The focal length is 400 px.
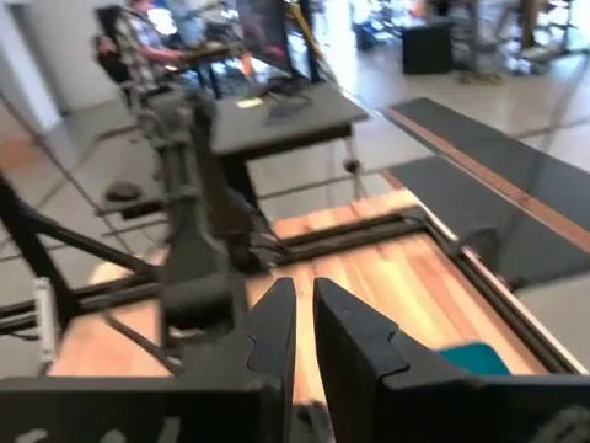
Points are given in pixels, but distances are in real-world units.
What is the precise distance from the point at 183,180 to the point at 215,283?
11.0 cm

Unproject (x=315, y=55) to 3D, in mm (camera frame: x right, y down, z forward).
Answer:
(68, -570, 1385)

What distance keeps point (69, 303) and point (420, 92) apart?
179.64 inches

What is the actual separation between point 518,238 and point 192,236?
2167 millimetres

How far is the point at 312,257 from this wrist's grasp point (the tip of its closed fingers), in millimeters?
696

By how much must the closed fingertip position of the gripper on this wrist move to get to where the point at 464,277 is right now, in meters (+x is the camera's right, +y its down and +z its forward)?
(0.278, 0.074, 0.573)

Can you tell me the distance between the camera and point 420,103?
4266mm

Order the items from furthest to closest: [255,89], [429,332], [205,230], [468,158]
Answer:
1. [468,158]
2. [255,89]
3. [429,332]
4. [205,230]

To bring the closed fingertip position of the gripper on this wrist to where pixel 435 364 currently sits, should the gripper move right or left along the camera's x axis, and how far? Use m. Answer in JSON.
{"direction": "right", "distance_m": 0.019}

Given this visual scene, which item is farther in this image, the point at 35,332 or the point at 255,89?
the point at 255,89

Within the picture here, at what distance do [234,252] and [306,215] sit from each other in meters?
0.234

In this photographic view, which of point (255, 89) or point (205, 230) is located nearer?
point (205, 230)

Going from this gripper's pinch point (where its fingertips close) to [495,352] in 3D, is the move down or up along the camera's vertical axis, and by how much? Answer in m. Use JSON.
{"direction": "down", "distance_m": 0.150}

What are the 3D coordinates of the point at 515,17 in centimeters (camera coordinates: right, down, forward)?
(242.5, -224.3, 454.6)

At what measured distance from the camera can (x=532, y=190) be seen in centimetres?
249.9

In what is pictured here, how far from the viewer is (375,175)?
306.9 centimetres

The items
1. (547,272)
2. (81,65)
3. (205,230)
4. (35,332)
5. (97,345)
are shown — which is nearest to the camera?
(205,230)

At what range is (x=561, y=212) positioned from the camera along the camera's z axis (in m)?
2.255

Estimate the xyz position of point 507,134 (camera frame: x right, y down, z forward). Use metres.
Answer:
(1.664, -0.682, 3.245)

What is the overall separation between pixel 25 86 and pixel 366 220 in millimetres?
6426

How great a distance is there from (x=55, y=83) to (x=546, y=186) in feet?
20.629

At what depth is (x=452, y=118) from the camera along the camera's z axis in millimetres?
3749

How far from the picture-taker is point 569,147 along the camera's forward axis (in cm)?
286.9

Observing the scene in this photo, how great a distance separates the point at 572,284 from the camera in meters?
1.787

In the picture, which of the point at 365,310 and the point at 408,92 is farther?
the point at 408,92

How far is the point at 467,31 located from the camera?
4888 mm

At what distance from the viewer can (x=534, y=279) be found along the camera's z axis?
185.3 cm
